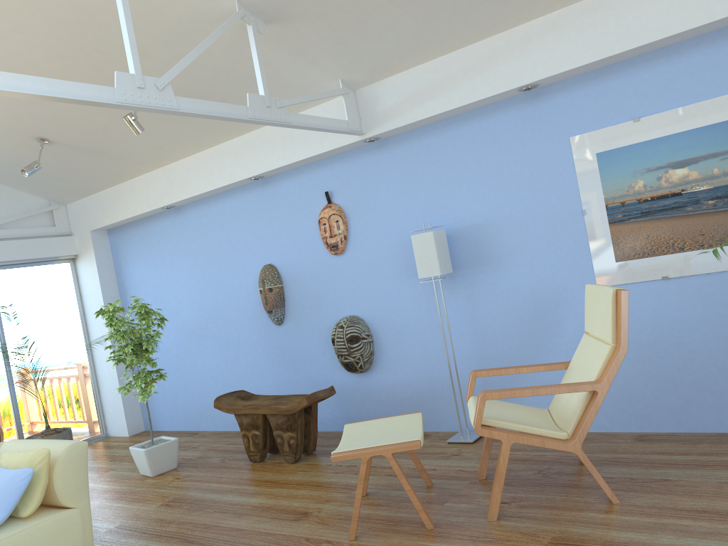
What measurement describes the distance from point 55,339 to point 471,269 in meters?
4.60

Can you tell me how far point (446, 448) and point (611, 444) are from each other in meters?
1.05

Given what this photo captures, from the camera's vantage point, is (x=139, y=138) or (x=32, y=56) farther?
(x=139, y=138)

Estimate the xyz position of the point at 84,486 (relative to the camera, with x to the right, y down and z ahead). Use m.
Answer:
(-1.51, 1.16, 3.41)

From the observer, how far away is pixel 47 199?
263 inches

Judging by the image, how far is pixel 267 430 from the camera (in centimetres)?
473

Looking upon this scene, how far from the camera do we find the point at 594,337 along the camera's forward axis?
10.8ft

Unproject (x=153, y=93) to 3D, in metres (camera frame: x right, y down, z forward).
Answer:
(-1.03, -0.88, 3.08)

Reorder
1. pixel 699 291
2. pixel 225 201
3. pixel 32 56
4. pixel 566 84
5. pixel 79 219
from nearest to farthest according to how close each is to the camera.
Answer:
pixel 699 291, pixel 566 84, pixel 32 56, pixel 225 201, pixel 79 219

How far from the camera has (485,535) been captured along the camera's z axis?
2849 mm

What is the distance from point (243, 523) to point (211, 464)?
147 centimetres

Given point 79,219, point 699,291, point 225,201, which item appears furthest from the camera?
point 79,219

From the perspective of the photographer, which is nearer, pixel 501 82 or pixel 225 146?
pixel 501 82

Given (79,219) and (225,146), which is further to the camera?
(79,219)

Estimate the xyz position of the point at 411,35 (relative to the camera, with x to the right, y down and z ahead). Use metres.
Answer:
(0.29, -1.47, 3.91)

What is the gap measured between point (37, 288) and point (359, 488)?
490cm

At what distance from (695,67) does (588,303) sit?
1425mm

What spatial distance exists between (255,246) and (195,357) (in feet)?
4.65

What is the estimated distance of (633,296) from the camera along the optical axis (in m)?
3.77

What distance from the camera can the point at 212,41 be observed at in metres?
3.45

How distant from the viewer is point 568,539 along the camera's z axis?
267cm

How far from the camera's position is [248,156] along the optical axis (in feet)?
17.0

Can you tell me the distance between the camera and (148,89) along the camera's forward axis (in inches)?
121
